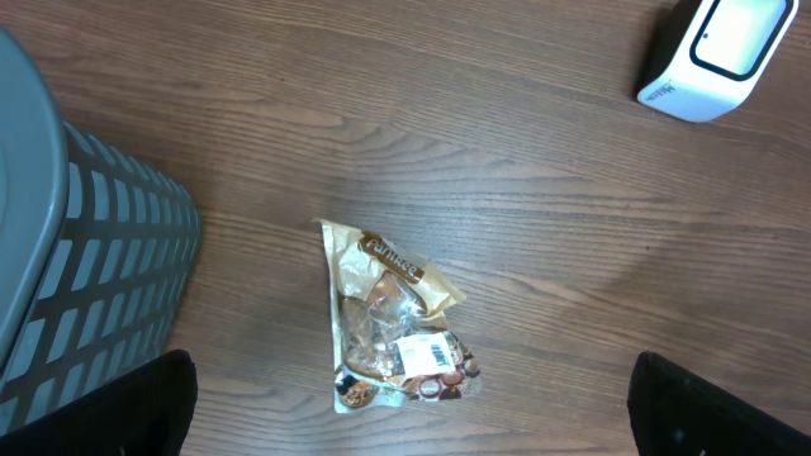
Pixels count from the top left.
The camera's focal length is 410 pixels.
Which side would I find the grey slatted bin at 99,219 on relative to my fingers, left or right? left
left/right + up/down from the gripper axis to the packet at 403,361 left 0.4 cm and down 21.3 cm
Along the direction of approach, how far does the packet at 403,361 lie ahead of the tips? 22.6 cm
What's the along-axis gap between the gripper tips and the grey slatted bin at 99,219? 12.0 cm
